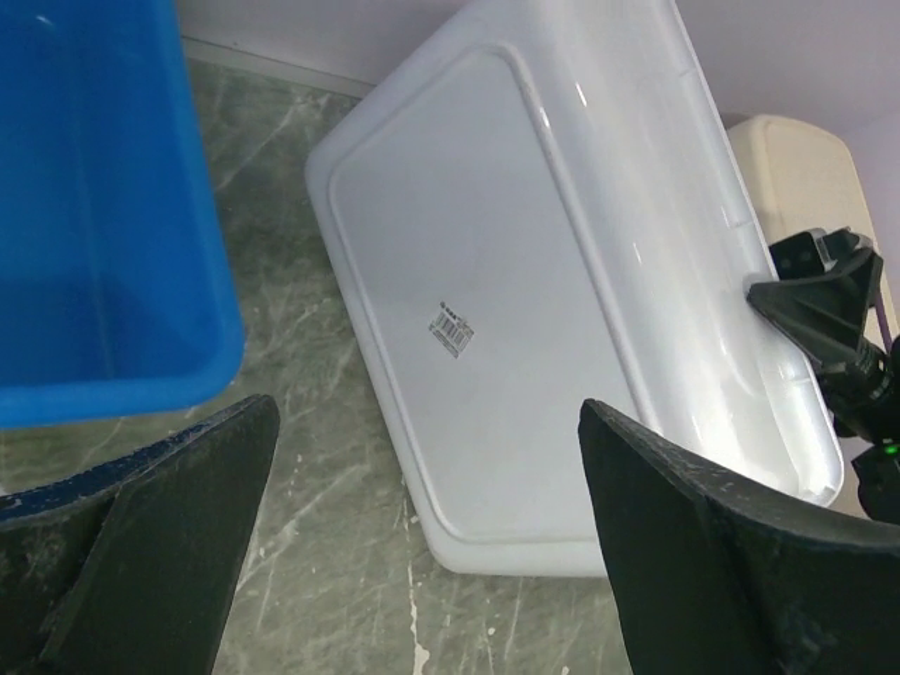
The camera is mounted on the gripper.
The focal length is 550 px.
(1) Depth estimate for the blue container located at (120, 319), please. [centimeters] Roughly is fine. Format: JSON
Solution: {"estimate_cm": 38}
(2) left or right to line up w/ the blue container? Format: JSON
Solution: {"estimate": "left"}
